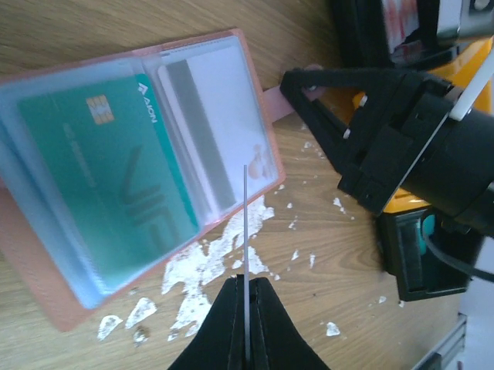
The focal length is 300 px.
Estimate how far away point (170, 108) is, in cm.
16.0
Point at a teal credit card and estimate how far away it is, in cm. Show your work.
Location: (100, 135)
Endpoints: (81, 87), (144, 267)
Size in pixels = √((144 - 81)² + (267 - 87)²) = 191 px
True size ≈ 9.0 cm
Distance = focal length × true size / size in pixels = 300 × 9.0 / 191 = 14.1 cm
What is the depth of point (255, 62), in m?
0.200
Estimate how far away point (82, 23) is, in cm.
13.1
